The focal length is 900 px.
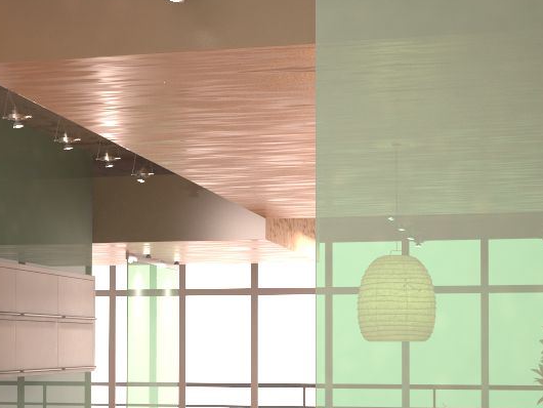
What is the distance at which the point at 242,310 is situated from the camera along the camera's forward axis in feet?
39.9

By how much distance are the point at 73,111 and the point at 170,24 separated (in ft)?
3.34

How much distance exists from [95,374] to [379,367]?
11130mm

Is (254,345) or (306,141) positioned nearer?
(306,141)

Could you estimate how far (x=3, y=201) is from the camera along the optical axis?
22.1 feet

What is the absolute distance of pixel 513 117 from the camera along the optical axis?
1.98 metres

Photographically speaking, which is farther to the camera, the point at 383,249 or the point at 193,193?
the point at 193,193

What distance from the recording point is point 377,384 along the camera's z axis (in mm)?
1967

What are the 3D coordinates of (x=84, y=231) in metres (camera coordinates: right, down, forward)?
(-1.59, 0.24, 7.91)

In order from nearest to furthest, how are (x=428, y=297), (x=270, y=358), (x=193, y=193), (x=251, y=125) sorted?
(x=428, y=297)
(x=251, y=125)
(x=193, y=193)
(x=270, y=358)

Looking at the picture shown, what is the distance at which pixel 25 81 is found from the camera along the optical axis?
379 centimetres

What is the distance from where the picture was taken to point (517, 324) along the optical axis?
191 cm

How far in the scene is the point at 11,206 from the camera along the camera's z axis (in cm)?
683

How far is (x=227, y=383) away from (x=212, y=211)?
4.89 meters

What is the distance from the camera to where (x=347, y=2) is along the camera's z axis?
6.94ft

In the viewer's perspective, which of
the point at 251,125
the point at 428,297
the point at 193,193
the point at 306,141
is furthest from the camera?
the point at 193,193

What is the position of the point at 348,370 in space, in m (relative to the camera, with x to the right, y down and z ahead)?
(0.17, 0.37, 1.99)

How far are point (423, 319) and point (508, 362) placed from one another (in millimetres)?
207

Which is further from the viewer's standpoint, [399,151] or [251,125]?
[251,125]

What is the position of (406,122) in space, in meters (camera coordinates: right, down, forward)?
(0.30, -0.18, 2.04)

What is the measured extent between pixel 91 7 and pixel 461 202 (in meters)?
1.97

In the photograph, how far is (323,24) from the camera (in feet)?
6.97

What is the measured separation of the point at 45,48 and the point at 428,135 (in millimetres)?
1939
